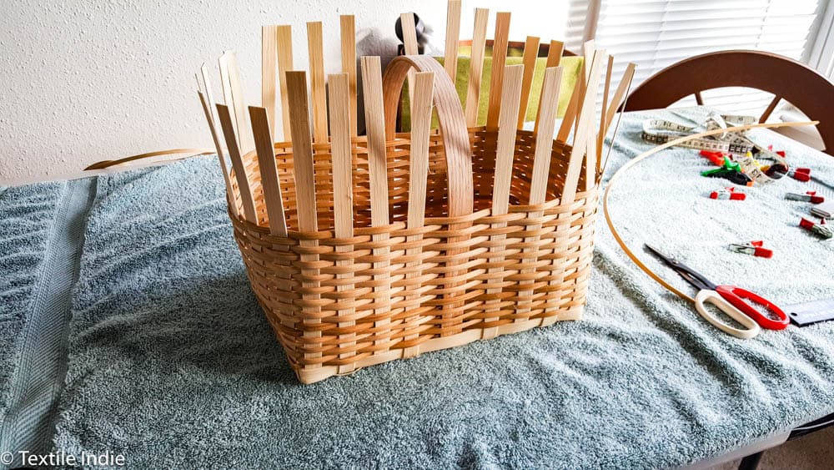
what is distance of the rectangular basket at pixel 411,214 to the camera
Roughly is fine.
~563mm

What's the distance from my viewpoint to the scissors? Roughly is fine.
~734mm

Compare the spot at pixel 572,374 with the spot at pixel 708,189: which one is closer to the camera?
the spot at pixel 572,374

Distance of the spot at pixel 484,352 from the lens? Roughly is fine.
~654mm

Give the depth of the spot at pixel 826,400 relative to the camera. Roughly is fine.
~620mm

